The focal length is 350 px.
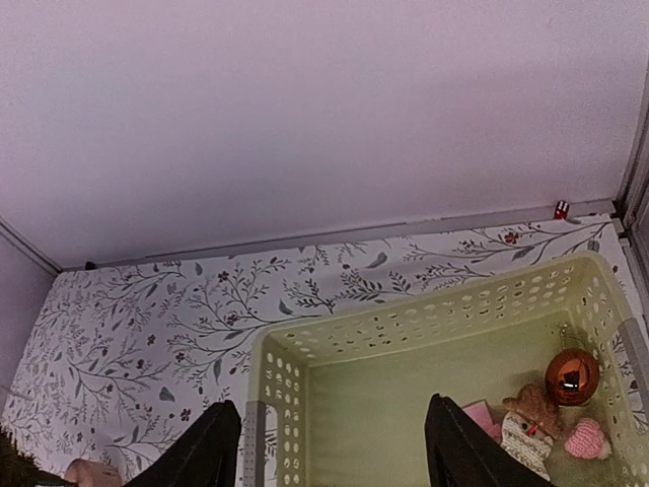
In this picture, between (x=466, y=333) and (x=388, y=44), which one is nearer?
(x=388, y=44)

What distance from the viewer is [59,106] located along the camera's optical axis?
33.1 cm

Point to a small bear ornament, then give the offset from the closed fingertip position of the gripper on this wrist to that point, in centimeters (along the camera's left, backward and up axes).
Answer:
(527, 416), offset (-15.6, -12.2, -8.4)

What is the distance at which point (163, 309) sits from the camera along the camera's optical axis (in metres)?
0.471

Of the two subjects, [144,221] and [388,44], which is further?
[144,221]

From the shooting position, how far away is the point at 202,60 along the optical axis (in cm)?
28.1

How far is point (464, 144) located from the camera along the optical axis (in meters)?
0.318

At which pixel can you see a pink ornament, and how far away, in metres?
(585, 438), 0.182 metres

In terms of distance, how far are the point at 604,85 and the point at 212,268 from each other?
1.734 feet

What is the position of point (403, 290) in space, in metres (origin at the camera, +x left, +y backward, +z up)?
(-0.080, -0.354, -0.051)

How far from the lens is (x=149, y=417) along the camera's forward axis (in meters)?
0.365

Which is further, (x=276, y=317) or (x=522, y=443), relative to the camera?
(x=276, y=317)

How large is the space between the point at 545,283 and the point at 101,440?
56.8 cm

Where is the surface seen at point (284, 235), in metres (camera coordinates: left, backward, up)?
(0.058, -0.480, 0.008)

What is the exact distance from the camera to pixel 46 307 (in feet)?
2.115

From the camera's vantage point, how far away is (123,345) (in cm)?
46.0

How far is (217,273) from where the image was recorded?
18.61 inches

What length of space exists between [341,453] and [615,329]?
0.818 feet

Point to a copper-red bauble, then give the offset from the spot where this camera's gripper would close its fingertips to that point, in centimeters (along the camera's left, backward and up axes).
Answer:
(571,375), offset (-18.7, -11.3, -5.0)

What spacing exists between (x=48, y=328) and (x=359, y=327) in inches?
28.84
